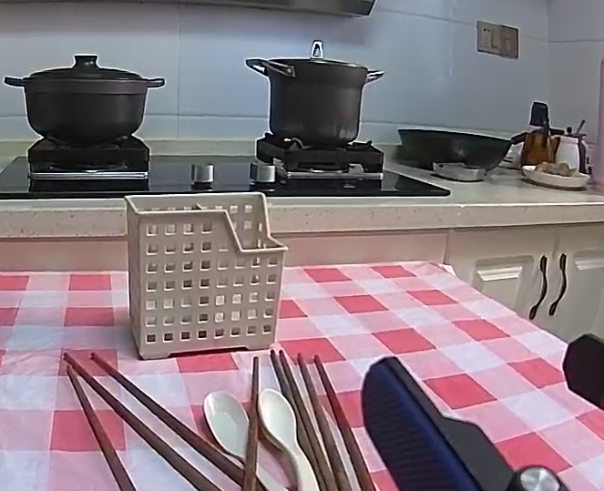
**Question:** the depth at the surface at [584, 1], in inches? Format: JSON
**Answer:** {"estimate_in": 58.5}

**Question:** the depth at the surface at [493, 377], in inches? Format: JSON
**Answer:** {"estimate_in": 21.5}

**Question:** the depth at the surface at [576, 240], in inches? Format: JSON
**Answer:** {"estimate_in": 43.7}

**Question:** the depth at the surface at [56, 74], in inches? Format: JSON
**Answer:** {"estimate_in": 34.8}

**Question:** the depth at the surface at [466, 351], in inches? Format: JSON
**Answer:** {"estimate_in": 24.0}

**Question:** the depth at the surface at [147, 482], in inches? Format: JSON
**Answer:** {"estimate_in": 13.9}

